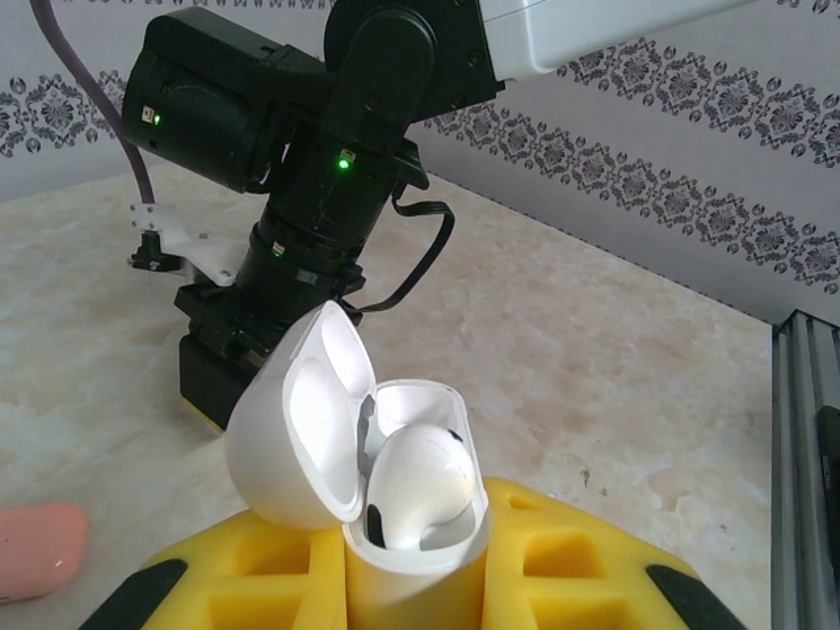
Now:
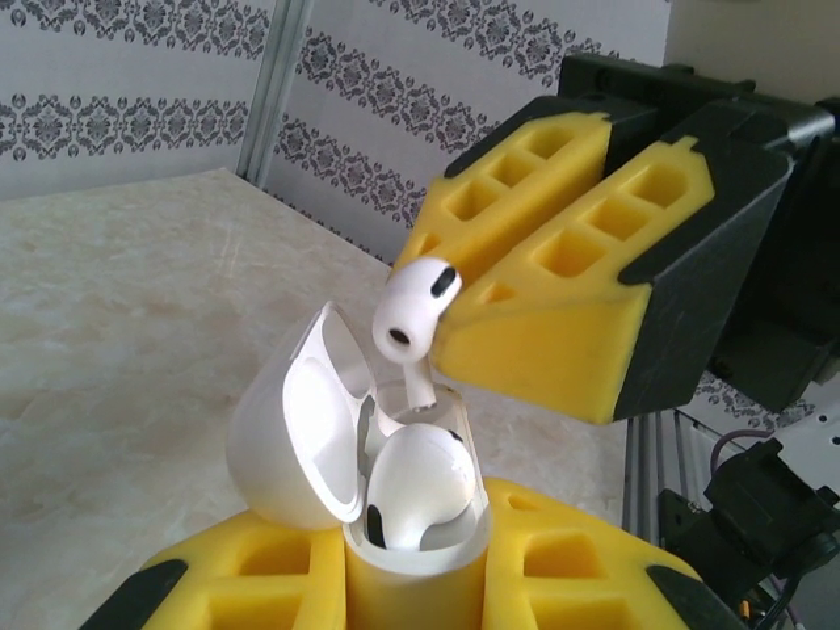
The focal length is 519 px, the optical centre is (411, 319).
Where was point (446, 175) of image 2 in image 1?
moved
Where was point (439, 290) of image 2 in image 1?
moved
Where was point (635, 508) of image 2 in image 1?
[788, 426]
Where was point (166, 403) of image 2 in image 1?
hidden
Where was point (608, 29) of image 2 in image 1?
out of view
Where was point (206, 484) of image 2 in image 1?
hidden
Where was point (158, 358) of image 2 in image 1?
hidden
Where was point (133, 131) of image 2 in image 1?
hidden
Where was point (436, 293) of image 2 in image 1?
moved
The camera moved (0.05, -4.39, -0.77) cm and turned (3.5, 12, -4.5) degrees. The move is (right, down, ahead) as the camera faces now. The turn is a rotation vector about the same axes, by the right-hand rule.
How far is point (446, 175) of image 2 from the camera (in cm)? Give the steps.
Same point in image 1: it moved, so can't triangulate
Depth by eye: about 12.6 cm
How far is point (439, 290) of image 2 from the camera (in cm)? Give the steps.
Same point in image 1: it moved, so can't triangulate
Depth by eye: about 9.7 cm
